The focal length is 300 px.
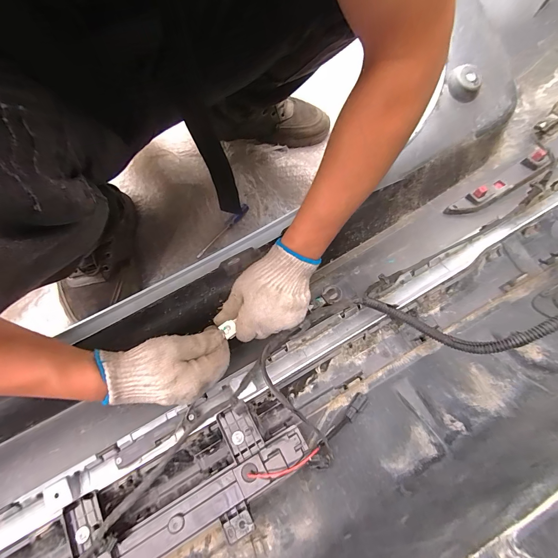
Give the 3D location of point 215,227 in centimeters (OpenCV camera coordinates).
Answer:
(-10.6, -8.5, 50.3)

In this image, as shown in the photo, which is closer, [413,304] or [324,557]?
[324,557]

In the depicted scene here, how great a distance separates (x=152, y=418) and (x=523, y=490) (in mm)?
369

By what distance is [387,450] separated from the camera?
34.1 centimetres

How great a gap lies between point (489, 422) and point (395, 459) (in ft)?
0.350

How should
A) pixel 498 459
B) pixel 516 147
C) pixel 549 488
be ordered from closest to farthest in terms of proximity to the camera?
pixel 549 488, pixel 498 459, pixel 516 147

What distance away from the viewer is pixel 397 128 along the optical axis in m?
0.276

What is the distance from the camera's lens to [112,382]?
0.294 metres

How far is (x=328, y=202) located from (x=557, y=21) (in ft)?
1.682

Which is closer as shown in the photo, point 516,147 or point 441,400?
point 441,400

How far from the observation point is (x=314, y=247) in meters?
0.336

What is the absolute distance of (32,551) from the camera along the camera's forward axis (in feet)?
1.068

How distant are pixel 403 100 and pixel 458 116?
0.774 ft

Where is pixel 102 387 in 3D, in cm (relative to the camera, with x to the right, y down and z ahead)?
(-17.0, 10.4, 29.2)

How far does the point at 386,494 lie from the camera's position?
0.308 meters

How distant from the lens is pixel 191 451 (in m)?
0.359

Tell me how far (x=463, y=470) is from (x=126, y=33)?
51.2 centimetres

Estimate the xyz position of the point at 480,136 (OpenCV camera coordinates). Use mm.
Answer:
(288, -203, 432)

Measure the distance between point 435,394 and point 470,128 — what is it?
0.369 m

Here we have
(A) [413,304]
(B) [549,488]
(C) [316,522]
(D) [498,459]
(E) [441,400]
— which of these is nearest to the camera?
(B) [549,488]

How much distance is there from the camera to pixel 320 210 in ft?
1.059

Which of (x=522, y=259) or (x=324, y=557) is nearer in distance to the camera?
(x=324, y=557)

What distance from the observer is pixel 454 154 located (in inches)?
17.05
